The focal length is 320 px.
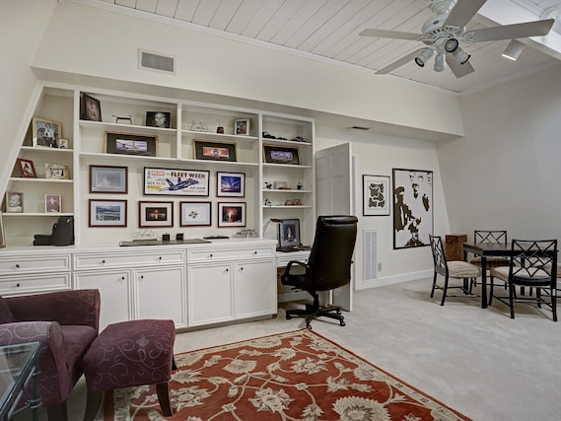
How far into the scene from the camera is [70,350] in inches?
70.2

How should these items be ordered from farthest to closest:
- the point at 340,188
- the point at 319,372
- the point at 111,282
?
the point at 340,188
the point at 111,282
the point at 319,372

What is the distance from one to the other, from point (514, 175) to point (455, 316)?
253 centimetres

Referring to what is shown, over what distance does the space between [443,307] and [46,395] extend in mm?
3968

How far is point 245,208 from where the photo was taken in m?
4.05

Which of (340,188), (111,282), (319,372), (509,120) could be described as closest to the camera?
(319,372)

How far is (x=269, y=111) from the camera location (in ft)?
12.9

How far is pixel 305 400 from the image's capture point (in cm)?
203

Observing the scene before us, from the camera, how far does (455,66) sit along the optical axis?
296cm

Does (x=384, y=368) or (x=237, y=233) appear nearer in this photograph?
(x=384, y=368)

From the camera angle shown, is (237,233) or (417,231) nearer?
(237,233)

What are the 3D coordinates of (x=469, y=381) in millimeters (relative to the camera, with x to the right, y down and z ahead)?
(1336, 1203, 2270)

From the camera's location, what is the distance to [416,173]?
18.2 ft

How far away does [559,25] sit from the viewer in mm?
3104

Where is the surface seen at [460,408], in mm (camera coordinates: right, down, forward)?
(1097, 1205, 1956)

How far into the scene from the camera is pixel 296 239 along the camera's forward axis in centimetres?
428

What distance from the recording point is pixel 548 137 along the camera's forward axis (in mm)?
4297

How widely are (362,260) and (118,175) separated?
3.50 meters

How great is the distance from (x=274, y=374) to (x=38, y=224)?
263 cm

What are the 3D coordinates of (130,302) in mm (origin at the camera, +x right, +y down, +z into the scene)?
(-1370, 838, 2919)

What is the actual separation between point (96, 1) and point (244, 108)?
65.4 inches

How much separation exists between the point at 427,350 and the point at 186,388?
199 cm

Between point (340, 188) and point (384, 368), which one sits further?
point (340, 188)
